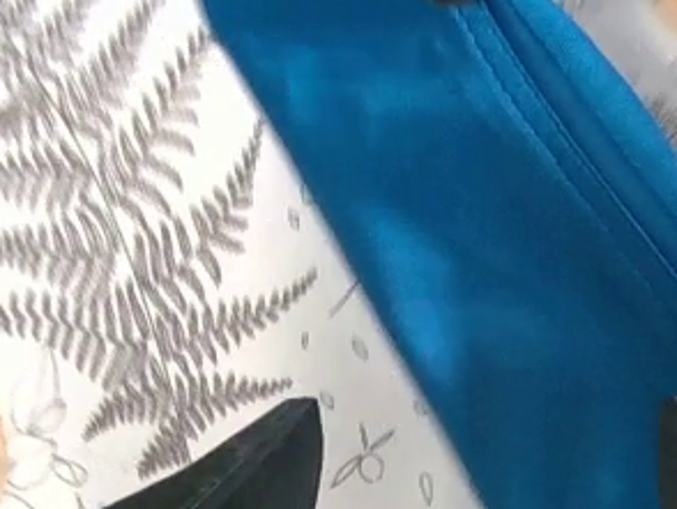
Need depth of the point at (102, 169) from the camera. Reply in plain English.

Somewhere near 26.0 cm.

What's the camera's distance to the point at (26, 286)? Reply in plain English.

About 26.5 cm.

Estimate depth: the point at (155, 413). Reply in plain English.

24.7 cm from the camera.

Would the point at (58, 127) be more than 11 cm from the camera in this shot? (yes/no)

Yes.

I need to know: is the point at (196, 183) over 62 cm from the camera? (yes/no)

No.

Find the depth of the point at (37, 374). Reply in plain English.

Somewhere near 26.1 cm.

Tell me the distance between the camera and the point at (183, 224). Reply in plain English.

Looks like 24.9 cm.

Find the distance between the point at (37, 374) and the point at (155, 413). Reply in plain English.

It's about 3.7 cm.

